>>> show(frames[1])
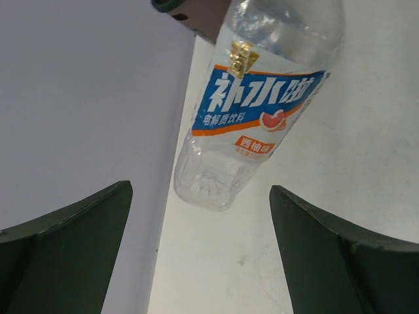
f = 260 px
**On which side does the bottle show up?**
Right.

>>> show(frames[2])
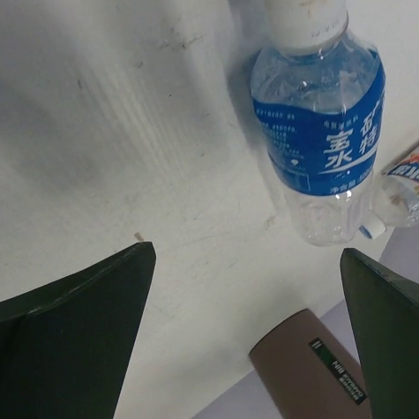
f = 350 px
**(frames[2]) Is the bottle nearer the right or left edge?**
Right.

